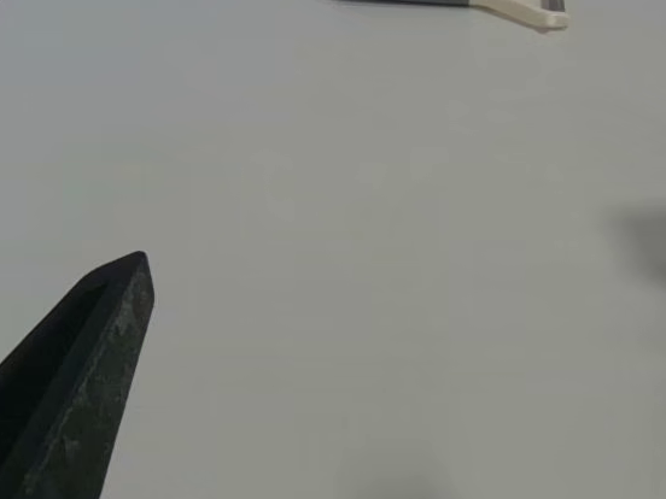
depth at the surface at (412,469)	209 millimeters
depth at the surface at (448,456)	213 millimeters
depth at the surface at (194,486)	207 millimeters
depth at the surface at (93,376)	96 millimeters
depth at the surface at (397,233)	294 millimeters
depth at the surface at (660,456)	211 millimeters
